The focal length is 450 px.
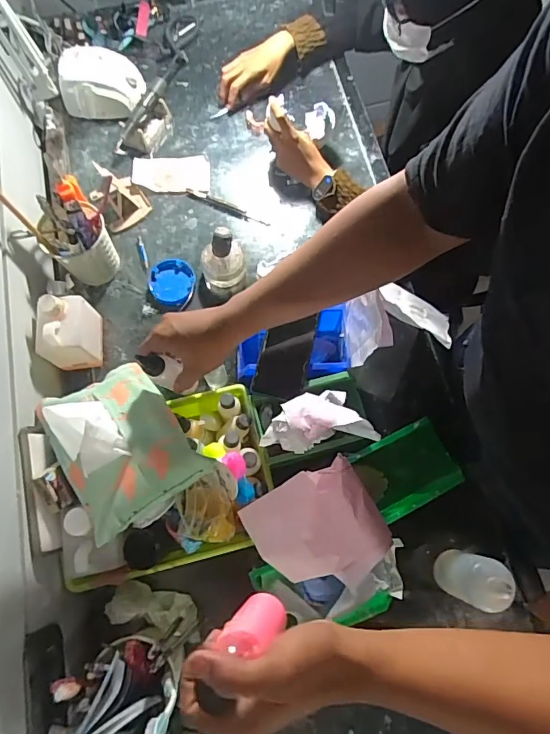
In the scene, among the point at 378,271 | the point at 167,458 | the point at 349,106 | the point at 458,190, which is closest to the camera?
the point at 458,190

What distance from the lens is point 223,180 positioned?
848 millimetres

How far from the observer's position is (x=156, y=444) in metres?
0.557

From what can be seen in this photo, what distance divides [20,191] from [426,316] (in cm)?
79.9

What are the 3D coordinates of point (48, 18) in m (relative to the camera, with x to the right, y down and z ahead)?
(-0.481, -0.739, 0.963)

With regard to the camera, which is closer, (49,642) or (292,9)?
(49,642)

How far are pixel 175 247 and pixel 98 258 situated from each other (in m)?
0.142

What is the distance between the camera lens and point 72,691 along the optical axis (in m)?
0.468

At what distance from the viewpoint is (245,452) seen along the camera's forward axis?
24.86 inches

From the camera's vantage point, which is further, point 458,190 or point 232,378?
point 232,378

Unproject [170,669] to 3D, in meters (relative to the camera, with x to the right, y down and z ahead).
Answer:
(-0.122, 0.355, 0.534)

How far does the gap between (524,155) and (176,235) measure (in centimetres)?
63.1

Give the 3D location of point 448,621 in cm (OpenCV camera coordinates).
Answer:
(24.0, 35.2, 62.7)

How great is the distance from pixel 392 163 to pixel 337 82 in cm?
22.0

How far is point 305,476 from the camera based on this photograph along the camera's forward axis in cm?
49.4

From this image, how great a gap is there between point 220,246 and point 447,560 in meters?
0.556

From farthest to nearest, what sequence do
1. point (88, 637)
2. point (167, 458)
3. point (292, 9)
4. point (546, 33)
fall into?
point (292, 9)
point (88, 637)
point (167, 458)
point (546, 33)

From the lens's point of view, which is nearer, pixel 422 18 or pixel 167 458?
pixel 167 458

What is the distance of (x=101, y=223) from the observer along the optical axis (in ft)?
2.268

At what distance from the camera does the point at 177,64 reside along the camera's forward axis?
91.2 centimetres

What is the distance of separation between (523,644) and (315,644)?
16.3 centimetres

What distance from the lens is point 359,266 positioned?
0.488m

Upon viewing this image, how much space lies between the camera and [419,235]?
0.462 meters
